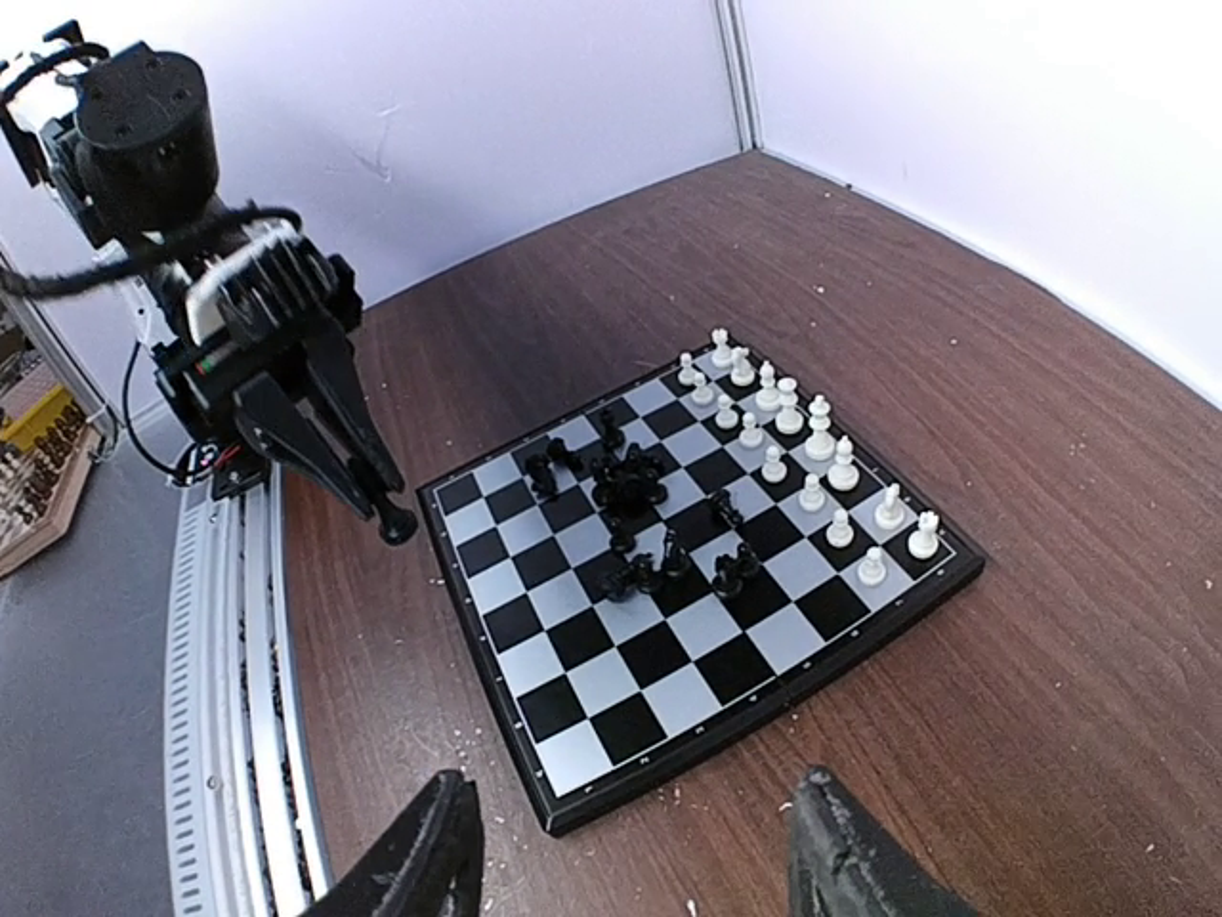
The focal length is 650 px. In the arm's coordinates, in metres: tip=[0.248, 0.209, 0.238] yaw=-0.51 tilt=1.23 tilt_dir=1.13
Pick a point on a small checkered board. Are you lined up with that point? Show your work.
Small checkered board: at (613, 696)
Spot straight below the gripper: below the picture
Offset right in the picture ≈ -0.046 m
Offset up in the picture ≈ 0.122 m
Picture right, in the arm's axes = (cos(yaw), sin(yaw)) = (cos(-0.51), sin(-0.51)) = (0.873, -0.488)
Picture up, in the arm's axes = (-sin(yaw), cos(yaw)) = (0.488, 0.873)
Move = offset right × picture right + offset up × picture up = -0.046 × (0.873, -0.488) + 0.122 × (0.488, 0.873) = (0.019, 0.129) m
Target = tip + move = (0.248, 0.209) + (0.019, 0.129) = (0.267, 0.338) m
Distance to move = √(0.019² + 0.129²) = 0.130 m
Lined up (within 0.02 m)? 0.130 ≥ 0.02, so no
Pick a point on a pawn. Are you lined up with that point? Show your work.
Pawn: at (842, 476)
Spot straight below the gripper: below the picture
Offset right in the picture ≈ 0.100 m
Offset up in the picture ≈ 0.243 m
Picture right, in the arm's axes = (cos(yaw), sin(yaw)) = (cos(-0.51), sin(-0.51)) = (0.873, -0.488)
Picture up, in the arm's axes = (-sin(yaw), cos(yaw)) = (0.488, 0.873)
Move = offset right × picture right + offset up × picture up = 0.100 × (0.873, -0.488) + 0.243 × (0.488, 0.873) = (0.206, 0.163) m
Target = tip + move = (0.248, 0.209) + (0.206, 0.163) = (0.454, 0.372) m
Distance to move = √(0.206² + 0.163²) = 0.263 m
Lined up (within 0.02 m)? 0.263 ≥ 0.02, so no
